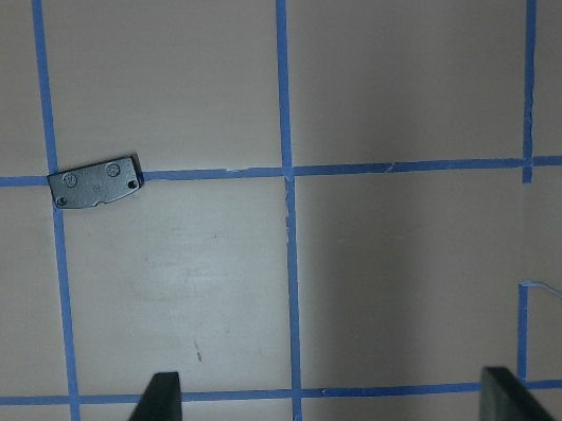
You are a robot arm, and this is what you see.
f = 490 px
Let me check the distance from the spot at pixel 27,146 to the spot at pixel 94,249.
(a) 20.8 cm (b) 34.6 cm (c) 12.5 cm
-> (c) 12.5 cm
What's the range from the camera to the spot at pixel 133,162?
(a) 27.7 cm (b) 49.8 cm (c) 161.6 cm (d) 89.7 cm
-> (b) 49.8 cm
distance camera the spot at pixel 556,39
(a) 27.9 cm (b) 140.5 cm (c) 82.0 cm (d) 47.8 cm
-> (d) 47.8 cm
I'd like the distance from the camera to the spot at pixel 37,372.
(a) 54.0 cm (b) 79.1 cm
-> (a) 54.0 cm
